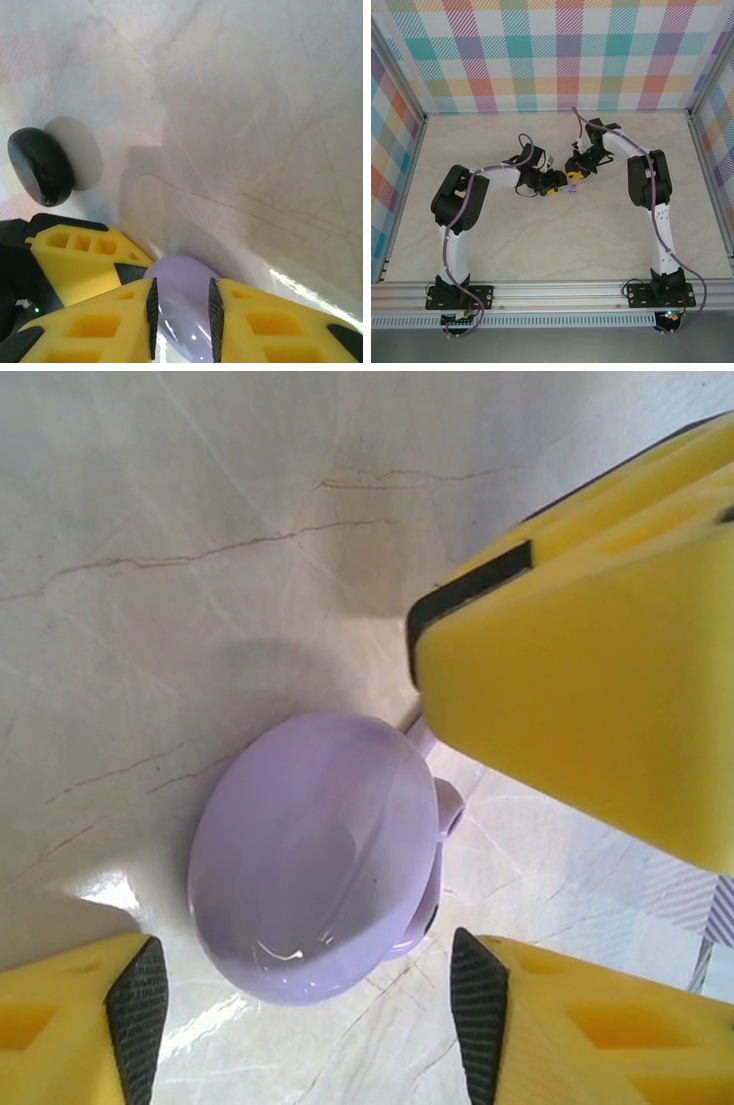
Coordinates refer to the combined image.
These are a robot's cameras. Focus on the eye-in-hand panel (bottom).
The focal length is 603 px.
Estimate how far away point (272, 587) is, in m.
0.095
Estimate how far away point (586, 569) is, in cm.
6.2
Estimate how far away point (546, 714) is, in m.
0.068
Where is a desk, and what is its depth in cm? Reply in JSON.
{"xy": [54, 600], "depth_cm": 7.2}
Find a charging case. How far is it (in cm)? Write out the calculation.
Location: (313, 876)
Endpoints: (225, 976), (406, 737)
Apparent size = sqrt((406 - 225)^2 + (976 - 737)^2) = 300 px
Actual size: about 4.7 cm
Depth = focal length * actual size / apparent size = 603 * 4.7 / 300 = 9.4 cm
